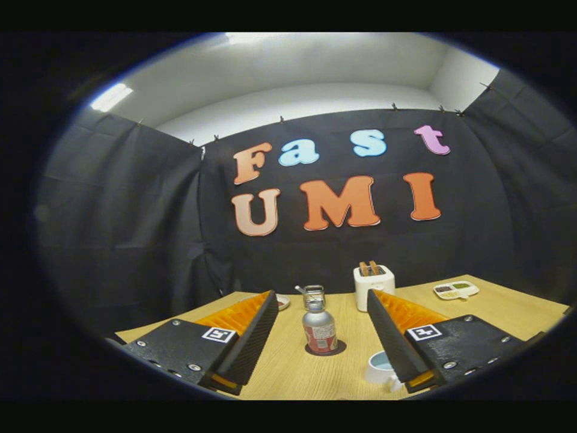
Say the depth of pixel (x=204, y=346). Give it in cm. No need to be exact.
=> 6cm
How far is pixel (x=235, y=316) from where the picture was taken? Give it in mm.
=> 96mm
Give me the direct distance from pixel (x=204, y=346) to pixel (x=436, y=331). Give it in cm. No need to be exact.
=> 9cm
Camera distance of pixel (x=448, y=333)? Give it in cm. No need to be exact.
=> 4cm
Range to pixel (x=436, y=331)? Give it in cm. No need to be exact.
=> 5cm
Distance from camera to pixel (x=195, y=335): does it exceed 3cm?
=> yep
